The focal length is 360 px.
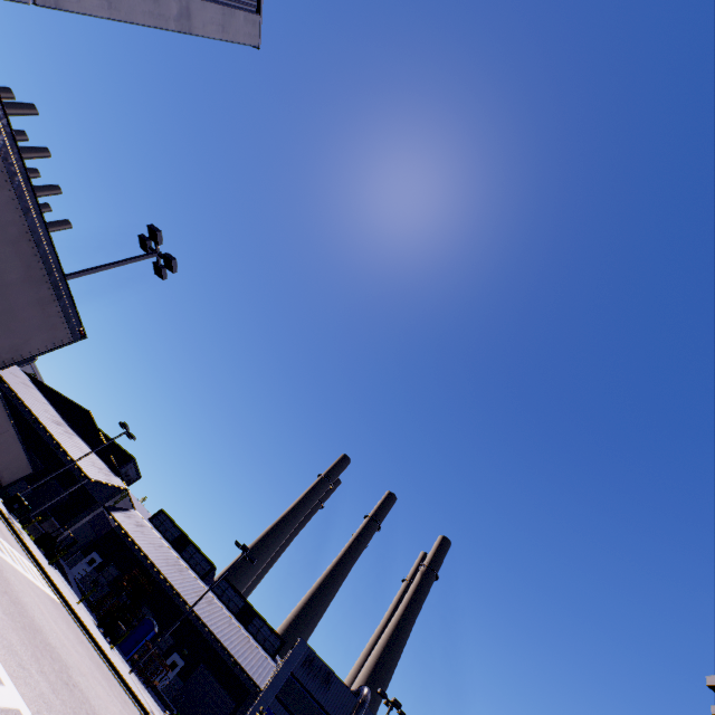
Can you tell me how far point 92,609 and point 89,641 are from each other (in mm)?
16659

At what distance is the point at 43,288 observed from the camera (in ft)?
19.0

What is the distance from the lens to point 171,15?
37.5 ft

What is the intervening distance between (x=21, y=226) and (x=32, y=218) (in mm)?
182

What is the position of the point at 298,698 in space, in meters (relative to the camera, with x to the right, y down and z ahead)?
(-5.04, 29.33, 30.72)

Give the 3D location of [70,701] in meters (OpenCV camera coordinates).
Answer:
(-8.27, 9.92, 10.32)

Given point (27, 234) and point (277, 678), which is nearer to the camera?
point (27, 234)

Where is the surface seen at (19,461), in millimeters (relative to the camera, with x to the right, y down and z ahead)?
(-34711, 10729, 36719)

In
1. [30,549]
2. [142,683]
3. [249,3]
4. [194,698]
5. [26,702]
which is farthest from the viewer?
[194,698]

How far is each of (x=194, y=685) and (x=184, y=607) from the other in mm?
6870

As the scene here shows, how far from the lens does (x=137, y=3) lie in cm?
1063

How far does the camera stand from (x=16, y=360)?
6031 millimetres

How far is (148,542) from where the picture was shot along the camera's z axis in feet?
127

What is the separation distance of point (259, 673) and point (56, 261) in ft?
137

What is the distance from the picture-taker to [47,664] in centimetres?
1078

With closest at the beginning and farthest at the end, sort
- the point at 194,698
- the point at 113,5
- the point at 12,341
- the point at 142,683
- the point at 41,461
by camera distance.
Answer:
the point at 12,341 < the point at 113,5 < the point at 142,683 < the point at 194,698 < the point at 41,461

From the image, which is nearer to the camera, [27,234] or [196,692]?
[27,234]

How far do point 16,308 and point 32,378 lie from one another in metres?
55.0

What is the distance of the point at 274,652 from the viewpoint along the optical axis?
4022 centimetres

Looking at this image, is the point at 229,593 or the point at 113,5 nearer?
the point at 113,5

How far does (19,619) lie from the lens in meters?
11.5

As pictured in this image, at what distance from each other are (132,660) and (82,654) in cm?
2294

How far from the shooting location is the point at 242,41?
13617 mm
